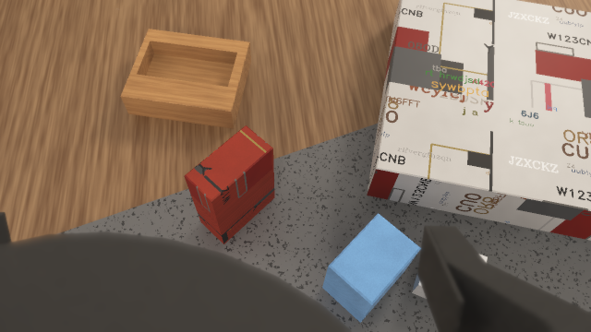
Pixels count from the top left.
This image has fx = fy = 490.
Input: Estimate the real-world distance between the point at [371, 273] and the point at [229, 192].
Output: around 9.6 cm
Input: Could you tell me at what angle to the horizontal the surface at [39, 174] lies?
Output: around 0°
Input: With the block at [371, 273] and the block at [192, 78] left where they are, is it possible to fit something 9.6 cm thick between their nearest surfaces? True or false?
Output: true
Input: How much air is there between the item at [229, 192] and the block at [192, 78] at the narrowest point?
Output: around 4.9 cm
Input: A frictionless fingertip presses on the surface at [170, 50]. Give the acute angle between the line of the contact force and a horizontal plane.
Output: around 0°
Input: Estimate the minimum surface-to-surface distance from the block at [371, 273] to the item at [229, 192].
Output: around 7.0 cm
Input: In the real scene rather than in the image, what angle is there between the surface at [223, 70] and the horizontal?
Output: around 0°
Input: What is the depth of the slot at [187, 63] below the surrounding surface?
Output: around 1.6 cm
